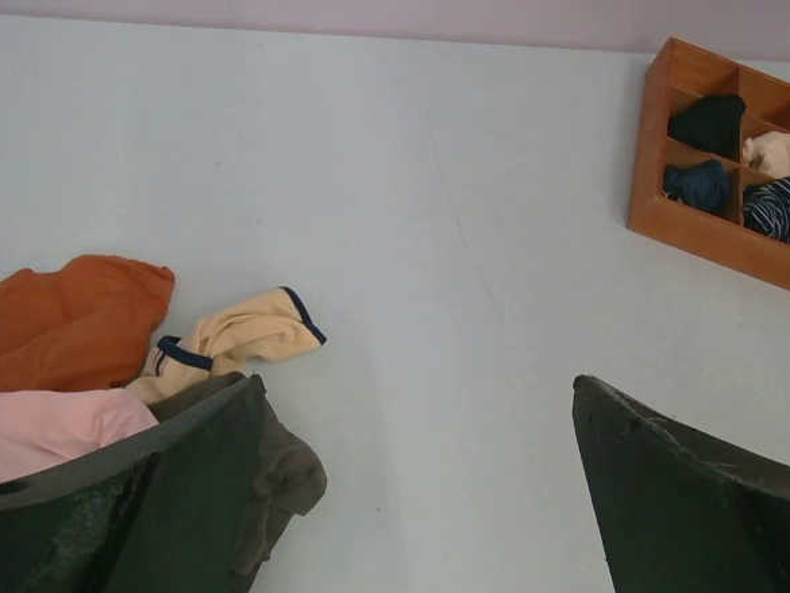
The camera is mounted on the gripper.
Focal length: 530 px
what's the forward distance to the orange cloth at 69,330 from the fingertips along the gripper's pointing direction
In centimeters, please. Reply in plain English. The forward offset of the orange cloth at 69,330 from the gripper's fingertips along the gripper's pointing direction is 13.7 cm.
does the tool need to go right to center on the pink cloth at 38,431 No
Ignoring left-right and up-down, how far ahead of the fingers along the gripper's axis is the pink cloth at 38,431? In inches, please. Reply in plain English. The remaining forward travel before the fingers are even with the pink cloth at 38,431 is 2.2 in.
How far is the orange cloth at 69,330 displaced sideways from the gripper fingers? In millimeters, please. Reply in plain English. Compared with the fingertips, the orange cloth at 69,330 sits off to the side by 230 mm left.
